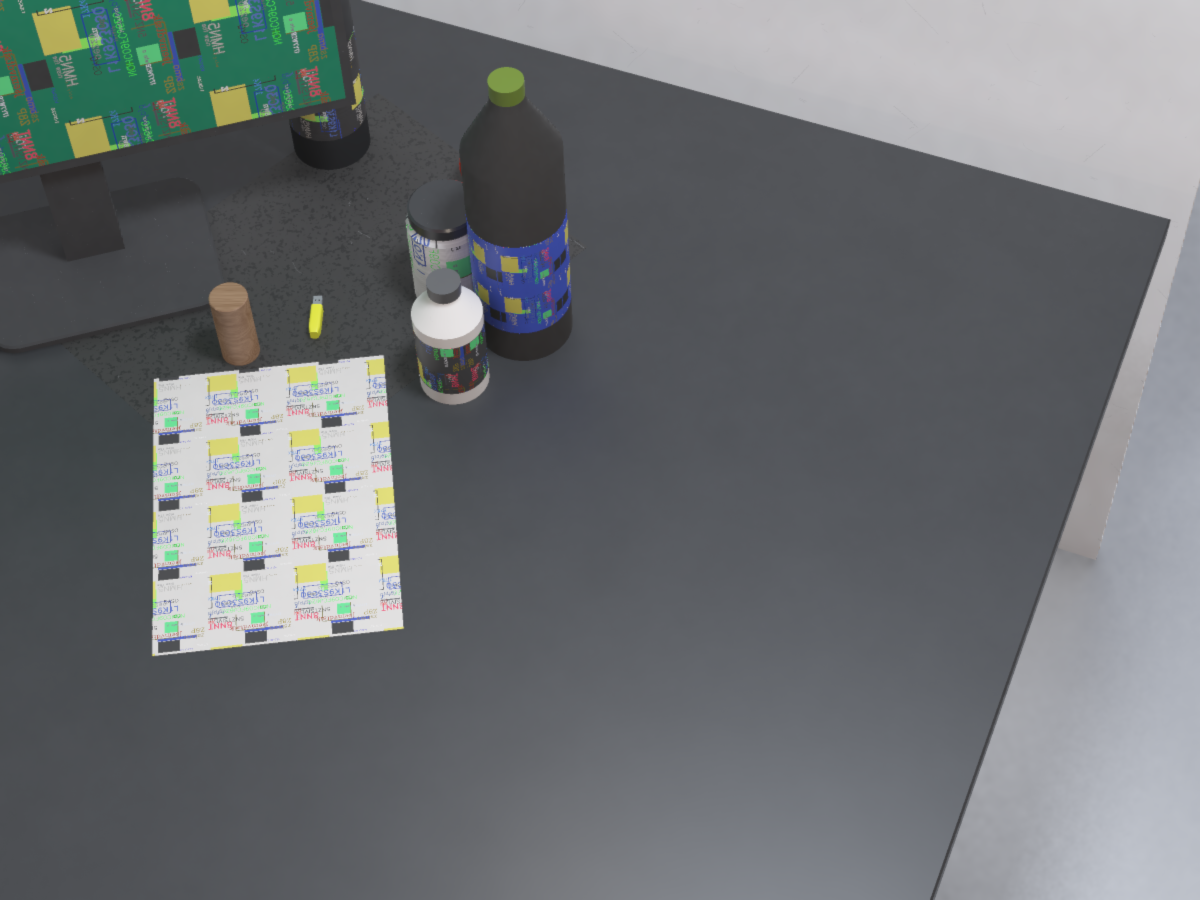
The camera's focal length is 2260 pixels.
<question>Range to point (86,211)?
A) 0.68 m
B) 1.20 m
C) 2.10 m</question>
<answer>C</answer>
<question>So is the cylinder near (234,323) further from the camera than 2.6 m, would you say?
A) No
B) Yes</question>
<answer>A</answer>
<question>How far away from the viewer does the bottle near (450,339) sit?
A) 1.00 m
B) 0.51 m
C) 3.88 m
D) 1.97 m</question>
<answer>D</answer>
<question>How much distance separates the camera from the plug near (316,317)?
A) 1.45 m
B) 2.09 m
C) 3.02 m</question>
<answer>B</answer>
